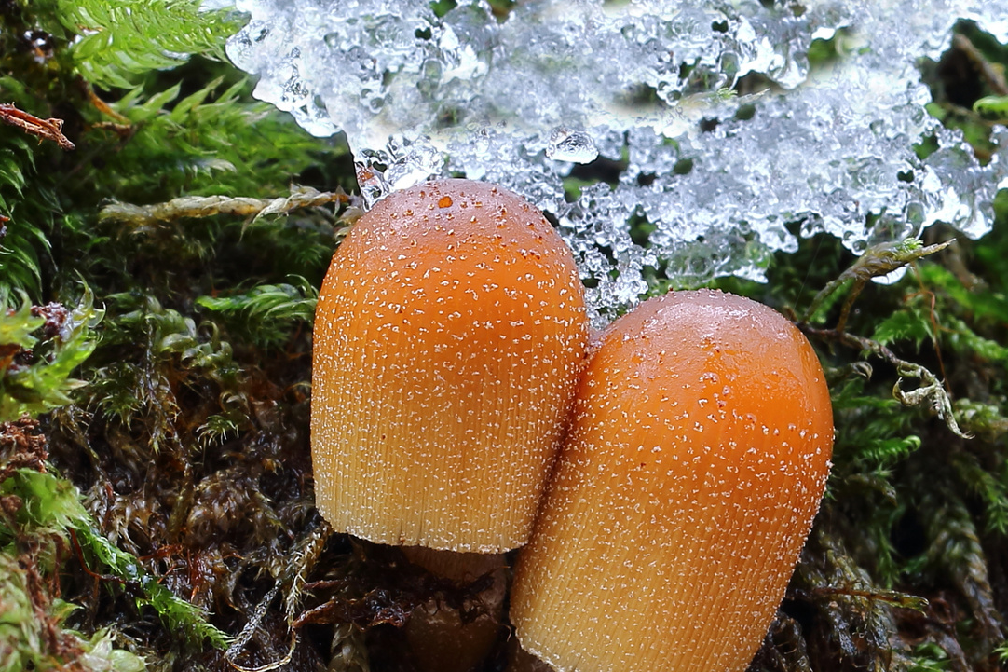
Looking at this photo, what's the depth of the mushroom at pixel (677, 502)? Tell me briefly.
Roughly 2.0in from the viewpoint.
How far is point (480, 227) located from the cluster of two mushrooms at pixel (566, 455)? Answer in a sentence.
My estimate is 0.4in.
Depth reading at point (480, 227)? Tell me briefly.
Roughly 2.0in from the viewpoint.
Depth reading at the cluster of two mushrooms at pixel (566, 455)? Tell me briefly.
Approximately 2.1in.
I want to know how far point (869, 184) is from the camera. Answer in a sentence.
It's about 2.5in away.
